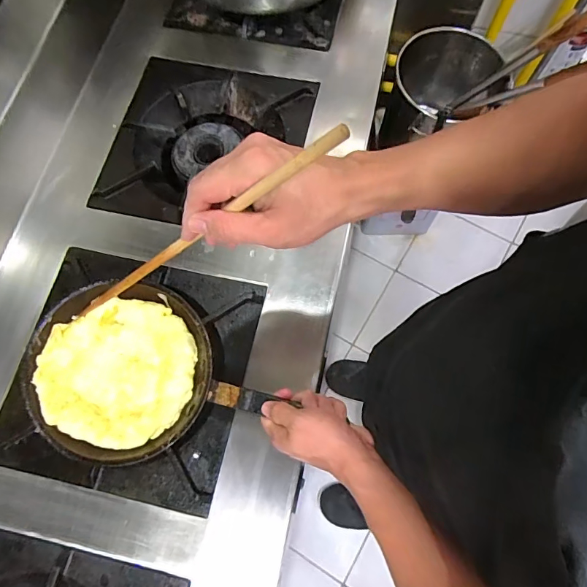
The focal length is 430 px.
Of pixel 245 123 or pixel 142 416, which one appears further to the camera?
pixel 245 123

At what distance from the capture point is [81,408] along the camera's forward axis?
1.663ft

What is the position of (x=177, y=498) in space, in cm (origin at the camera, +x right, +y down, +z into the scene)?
(-14.0, 24.6, 51.2)

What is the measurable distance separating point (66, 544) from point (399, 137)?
1.24 m

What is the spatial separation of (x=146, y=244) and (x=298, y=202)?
0.40 m

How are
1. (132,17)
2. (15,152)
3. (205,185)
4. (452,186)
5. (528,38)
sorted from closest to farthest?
(205,185), (452,186), (132,17), (15,152), (528,38)

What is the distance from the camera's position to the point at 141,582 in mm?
489

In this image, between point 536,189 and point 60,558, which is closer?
point 536,189

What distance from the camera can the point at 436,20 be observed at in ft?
3.58

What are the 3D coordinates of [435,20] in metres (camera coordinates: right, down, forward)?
(0.364, -0.701, 1.092)

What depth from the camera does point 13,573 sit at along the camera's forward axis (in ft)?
1.62

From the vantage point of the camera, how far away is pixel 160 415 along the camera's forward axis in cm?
50.7

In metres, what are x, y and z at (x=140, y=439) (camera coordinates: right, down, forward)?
(-0.181, 0.173, 0.504)

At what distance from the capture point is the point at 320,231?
314mm

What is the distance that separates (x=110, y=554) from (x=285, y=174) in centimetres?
49.6

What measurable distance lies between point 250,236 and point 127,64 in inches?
24.71

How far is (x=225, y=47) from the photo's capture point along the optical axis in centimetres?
72.4

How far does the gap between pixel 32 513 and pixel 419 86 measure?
137.5 centimetres

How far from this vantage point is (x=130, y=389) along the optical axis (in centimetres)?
50.9

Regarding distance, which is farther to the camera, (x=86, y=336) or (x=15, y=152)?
(x=15, y=152)

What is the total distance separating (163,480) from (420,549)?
0.32 meters

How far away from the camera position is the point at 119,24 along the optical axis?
70.5 centimetres

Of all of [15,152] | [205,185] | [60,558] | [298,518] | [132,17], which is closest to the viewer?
[205,185]
